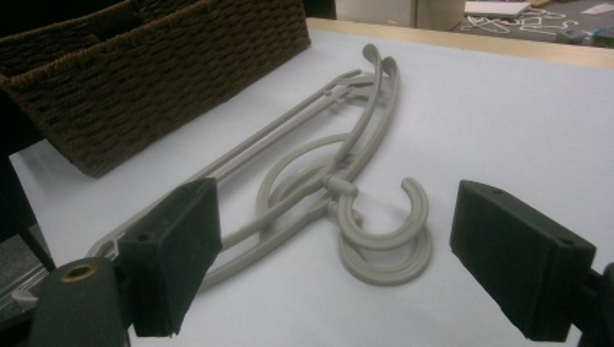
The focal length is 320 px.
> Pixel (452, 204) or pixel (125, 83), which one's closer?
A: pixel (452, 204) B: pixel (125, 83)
A
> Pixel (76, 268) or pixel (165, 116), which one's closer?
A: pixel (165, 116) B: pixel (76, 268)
B
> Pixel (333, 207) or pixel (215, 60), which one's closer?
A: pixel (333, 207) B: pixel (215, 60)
A
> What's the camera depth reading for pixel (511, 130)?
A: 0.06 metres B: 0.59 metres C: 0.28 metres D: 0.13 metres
C
